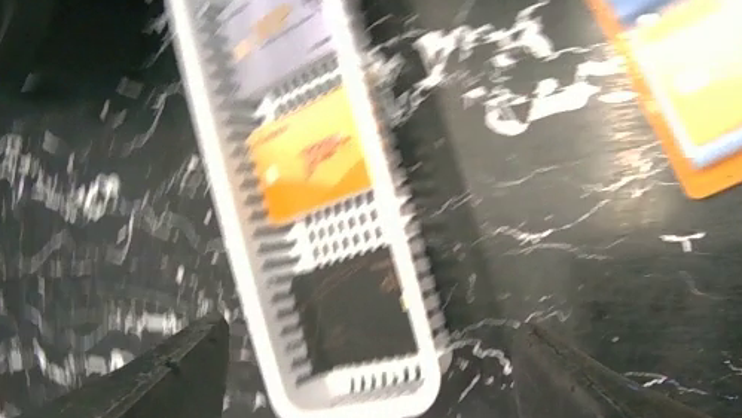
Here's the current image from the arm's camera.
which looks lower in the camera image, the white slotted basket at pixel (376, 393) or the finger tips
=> the white slotted basket at pixel (376, 393)
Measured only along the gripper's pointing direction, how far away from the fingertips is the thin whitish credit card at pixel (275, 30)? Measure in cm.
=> 24.9
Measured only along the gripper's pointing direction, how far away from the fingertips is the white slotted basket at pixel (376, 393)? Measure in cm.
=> 7.9
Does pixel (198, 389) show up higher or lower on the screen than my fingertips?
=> lower
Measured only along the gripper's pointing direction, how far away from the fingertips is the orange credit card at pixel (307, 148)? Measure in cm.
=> 19.3
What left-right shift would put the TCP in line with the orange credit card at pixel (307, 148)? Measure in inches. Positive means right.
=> -1.4
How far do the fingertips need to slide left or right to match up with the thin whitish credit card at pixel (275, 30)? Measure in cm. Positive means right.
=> -5.5
